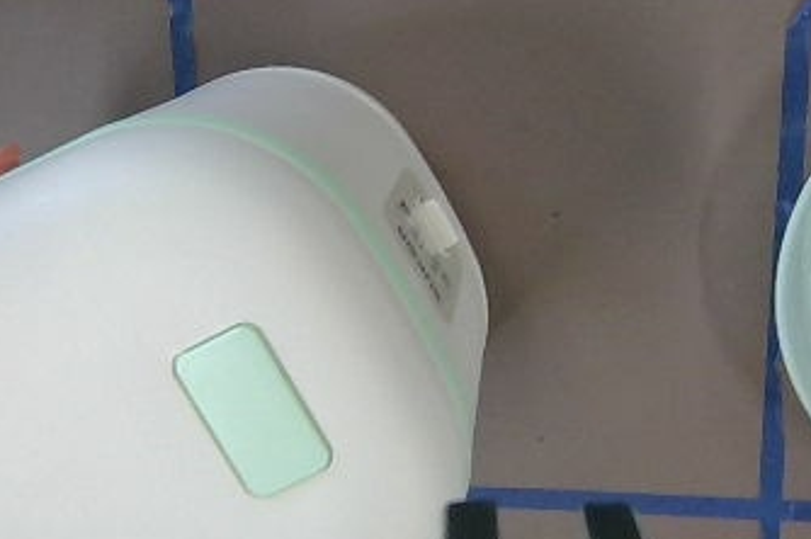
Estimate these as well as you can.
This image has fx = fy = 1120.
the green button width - 25 millimetres.
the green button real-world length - 43 millimetres.
